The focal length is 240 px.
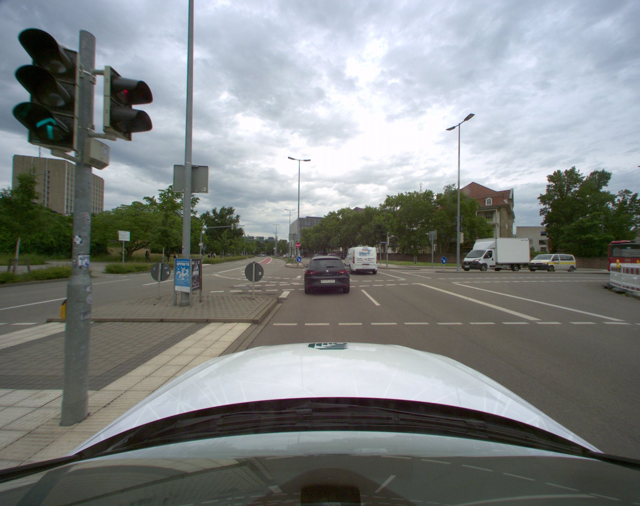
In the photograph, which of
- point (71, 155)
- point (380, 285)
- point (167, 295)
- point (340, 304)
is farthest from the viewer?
point (380, 285)

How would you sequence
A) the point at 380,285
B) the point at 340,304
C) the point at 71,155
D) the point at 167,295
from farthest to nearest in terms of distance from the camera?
the point at 380,285
the point at 167,295
the point at 340,304
the point at 71,155

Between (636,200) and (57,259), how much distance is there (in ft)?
311

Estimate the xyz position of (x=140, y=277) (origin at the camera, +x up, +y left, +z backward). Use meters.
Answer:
(-1.83, 13.12, -17.05)

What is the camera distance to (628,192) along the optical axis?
46.5 meters

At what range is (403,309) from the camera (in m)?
6.64

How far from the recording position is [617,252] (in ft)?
68.7

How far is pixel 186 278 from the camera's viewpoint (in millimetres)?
6296

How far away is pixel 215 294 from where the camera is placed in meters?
9.38

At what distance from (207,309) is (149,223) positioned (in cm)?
3128

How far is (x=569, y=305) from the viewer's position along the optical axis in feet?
23.7

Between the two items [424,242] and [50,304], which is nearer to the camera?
[50,304]

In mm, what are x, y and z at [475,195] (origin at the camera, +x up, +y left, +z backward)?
(15657, -42640, -67757)

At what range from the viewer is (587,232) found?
1926 inches

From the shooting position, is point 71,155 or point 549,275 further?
point 549,275

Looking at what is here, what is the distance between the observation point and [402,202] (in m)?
62.2

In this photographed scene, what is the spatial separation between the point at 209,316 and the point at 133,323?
60.7 inches

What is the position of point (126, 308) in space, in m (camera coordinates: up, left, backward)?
(-1.50, 5.30, -6.40)

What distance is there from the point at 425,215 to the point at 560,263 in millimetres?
35218

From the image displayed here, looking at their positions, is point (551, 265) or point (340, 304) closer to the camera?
point (340, 304)

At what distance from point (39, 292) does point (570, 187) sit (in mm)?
82220

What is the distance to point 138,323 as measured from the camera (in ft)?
17.2

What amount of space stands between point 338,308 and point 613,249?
28.9 meters
